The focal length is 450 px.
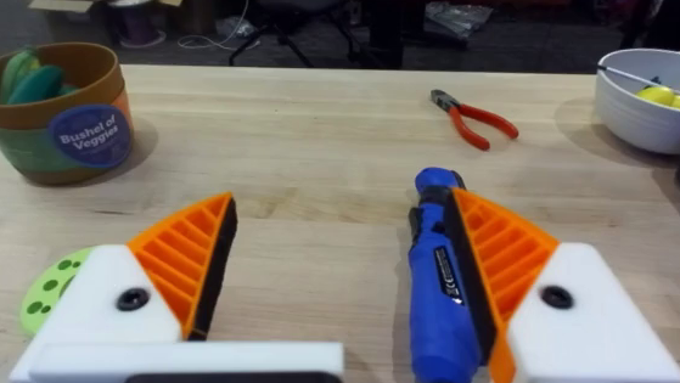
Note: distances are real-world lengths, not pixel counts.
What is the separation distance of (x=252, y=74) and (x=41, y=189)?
305 millimetres

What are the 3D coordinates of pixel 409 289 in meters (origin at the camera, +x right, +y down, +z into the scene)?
(0.053, 0.076, 0.347)

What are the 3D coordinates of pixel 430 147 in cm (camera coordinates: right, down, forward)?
(10.0, -4.9, 49.3)

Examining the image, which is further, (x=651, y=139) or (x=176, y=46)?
(x=176, y=46)

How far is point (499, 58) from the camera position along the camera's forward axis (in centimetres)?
279.0

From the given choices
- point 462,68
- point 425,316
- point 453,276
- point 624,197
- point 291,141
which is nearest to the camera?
point 425,316

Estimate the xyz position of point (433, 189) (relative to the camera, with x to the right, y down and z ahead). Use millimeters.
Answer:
(81, -2, 386)

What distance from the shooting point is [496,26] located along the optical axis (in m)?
3.208

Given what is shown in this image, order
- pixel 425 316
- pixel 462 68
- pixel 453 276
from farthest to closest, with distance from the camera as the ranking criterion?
pixel 462 68 > pixel 453 276 > pixel 425 316

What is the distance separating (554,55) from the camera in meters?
2.821

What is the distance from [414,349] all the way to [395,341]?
4.2 cm

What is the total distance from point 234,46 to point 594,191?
2.890 metres

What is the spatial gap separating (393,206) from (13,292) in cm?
32.0

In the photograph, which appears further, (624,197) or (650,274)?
(624,197)

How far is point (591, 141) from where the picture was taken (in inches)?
19.72

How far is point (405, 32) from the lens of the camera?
2898 mm

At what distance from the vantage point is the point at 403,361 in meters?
0.303

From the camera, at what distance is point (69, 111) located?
390 millimetres

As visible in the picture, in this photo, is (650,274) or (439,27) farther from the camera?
(439,27)

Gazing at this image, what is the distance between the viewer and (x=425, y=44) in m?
2.938

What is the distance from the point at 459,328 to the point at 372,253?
116 millimetres

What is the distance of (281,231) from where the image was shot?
0.395 metres

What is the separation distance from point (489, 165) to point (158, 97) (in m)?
0.423
